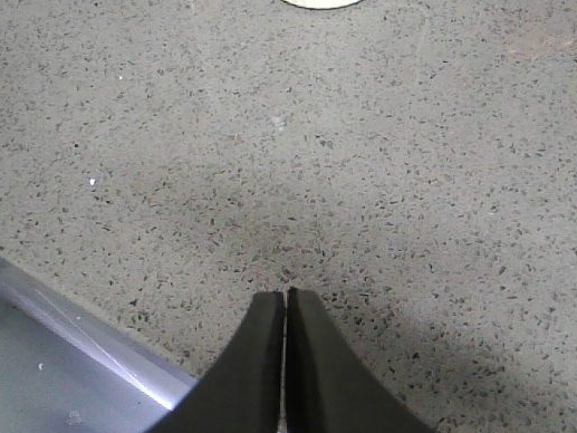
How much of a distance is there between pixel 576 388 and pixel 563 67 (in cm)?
16.2

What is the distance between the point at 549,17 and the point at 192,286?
0.775 ft

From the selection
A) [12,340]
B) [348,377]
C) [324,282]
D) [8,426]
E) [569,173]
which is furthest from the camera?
[12,340]

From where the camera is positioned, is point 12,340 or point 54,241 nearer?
point 54,241

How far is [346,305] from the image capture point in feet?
0.715

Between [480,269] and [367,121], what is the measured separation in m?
0.089

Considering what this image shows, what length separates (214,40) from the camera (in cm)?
30.0

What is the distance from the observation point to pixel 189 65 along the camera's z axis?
0.291 metres

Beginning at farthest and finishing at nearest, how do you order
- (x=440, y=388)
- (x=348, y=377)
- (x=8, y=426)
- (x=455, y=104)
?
1. (x=8, y=426)
2. (x=455, y=104)
3. (x=440, y=388)
4. (x=348, y=377)

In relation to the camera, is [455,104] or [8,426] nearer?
[455,104]

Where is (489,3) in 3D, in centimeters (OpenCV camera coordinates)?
(11.1, -11.8, 30.4)

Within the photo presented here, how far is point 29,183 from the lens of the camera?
25.7 centimetres

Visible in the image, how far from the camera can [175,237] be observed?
0.238 meters

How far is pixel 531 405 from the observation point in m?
0.196

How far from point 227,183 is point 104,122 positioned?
75mm

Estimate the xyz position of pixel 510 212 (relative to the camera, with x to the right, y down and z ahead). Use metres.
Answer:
(0.094, -0.002, 0.236)

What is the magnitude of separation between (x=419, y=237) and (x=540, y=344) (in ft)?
0.196

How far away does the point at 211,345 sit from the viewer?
213 mm

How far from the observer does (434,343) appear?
8.20 inches

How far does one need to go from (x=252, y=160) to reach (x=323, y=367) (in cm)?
18.3

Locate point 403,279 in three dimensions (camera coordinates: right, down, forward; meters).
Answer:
(0.046, 0.025, 0.222)

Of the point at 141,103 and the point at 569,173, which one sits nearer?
the point at 569,173

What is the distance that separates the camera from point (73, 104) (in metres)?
0.281
